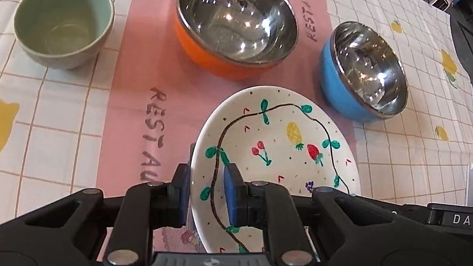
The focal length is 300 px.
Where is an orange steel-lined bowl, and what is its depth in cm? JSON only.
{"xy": [236, 22], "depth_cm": 31.3}
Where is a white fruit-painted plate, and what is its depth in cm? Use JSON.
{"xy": [273, 153], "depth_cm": 19.1}
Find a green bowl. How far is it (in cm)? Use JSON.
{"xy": [63, 28], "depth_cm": 28.1}
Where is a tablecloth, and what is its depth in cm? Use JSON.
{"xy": [23, 74], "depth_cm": 25.7}
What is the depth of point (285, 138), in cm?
19.6
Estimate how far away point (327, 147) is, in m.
0.20
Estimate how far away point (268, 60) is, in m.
0.27
